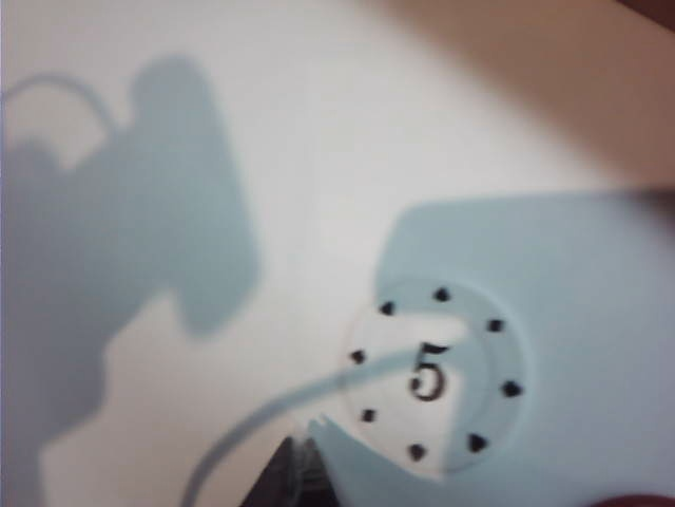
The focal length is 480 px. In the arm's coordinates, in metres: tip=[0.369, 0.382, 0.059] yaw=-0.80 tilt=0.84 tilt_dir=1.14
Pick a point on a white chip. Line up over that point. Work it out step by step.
White chip: at (435, 370)
Going straight down, the gripper lands at: (331, 429)
Offset right in the picture ~ 0.025 m
Offset up in the picture ~ 0.014 m
Picture right, in the arm's axes = (cos(yaw), sin(yaw)) = (cos(-0.80), sin(-0.80)) = (0.697, -0.717)
Picture up, in the arm's axes = (-sin(yaw), cos(yaw)) = (0.717, 0.697)
Move = offset right * picture right + offset up * picture up = 0.025 * (0.697, -0.717) + 0.014 * (0.717, 0.697) = (0.027, -0.008) m
Goal = tip + move = (0.369, 0.382) + (0.027, -0.008) = (0.396, 0.374) m
Length of the move = sqrt(0.027**2 + (-0.008)**2) = 0.028 m
Lined up to begin with (within 0.02 m)? 0.028 >= 0.02, so no
